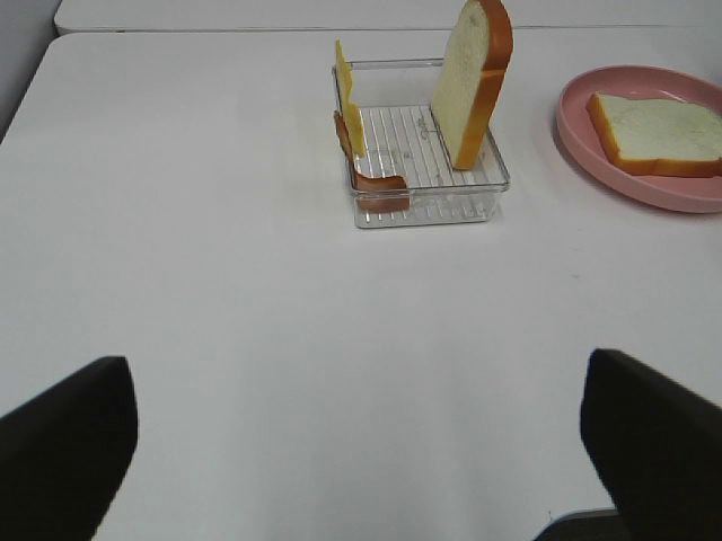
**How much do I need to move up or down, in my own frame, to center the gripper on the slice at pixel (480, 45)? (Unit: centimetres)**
Up 6.3 cm

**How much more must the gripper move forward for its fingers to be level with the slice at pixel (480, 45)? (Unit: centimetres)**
38.9 cm

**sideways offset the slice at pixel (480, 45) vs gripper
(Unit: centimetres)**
Right 10.6 cm

